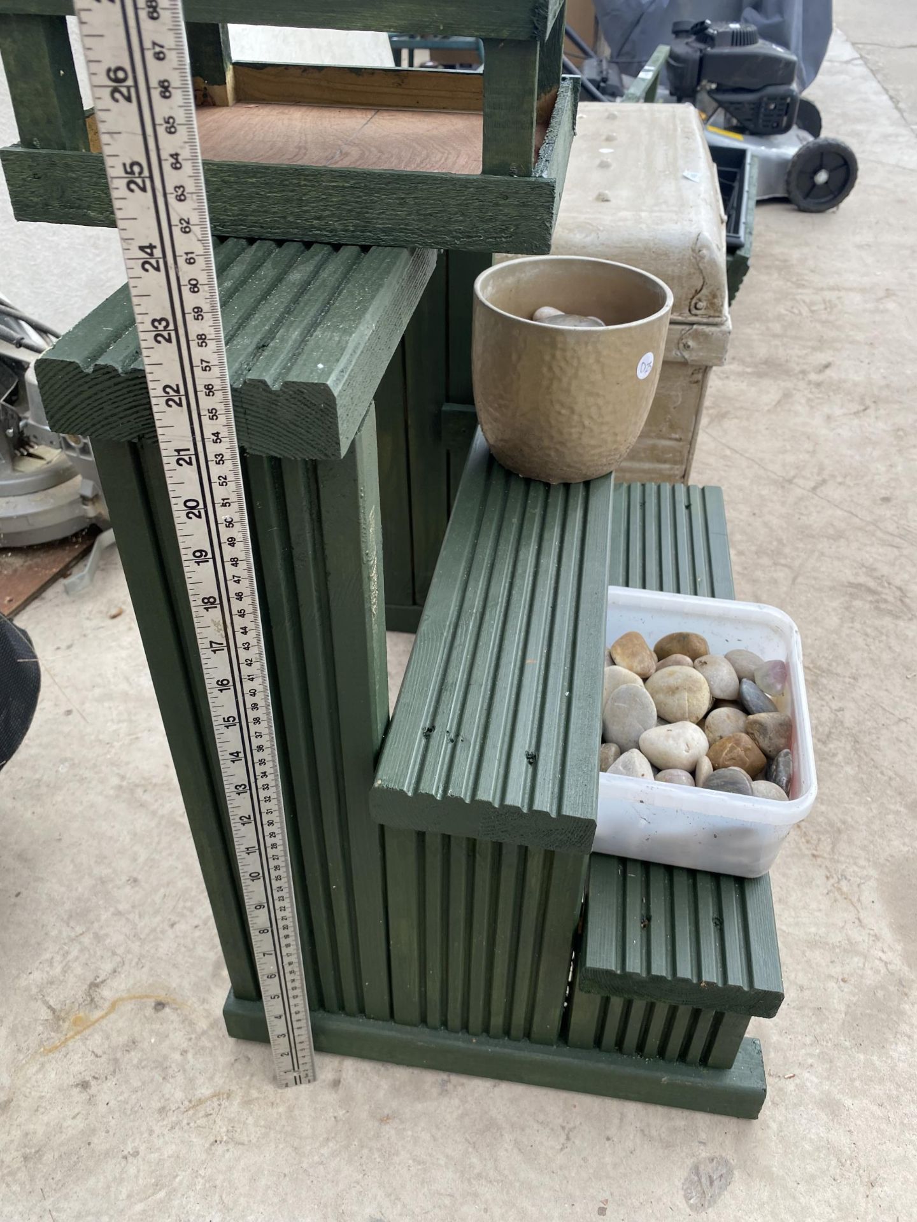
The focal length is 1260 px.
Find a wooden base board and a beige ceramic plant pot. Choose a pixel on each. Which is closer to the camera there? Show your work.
Wooden base board: at (531, 1061), depth ≈ 89.3 cm
Beige ceramic plant pot: at (566, 366), depth ≈ 80.0 cm
Compare the depths: 80.0 < 89.3
Closer to the camera: beige ceramic plant pot
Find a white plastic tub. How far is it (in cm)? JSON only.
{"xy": [708, 810], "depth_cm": 79.9}
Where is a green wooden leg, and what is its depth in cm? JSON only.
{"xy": [176, 690], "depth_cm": 72.4}
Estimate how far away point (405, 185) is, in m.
0.661
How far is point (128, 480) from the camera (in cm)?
64.5
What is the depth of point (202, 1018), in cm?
94.9
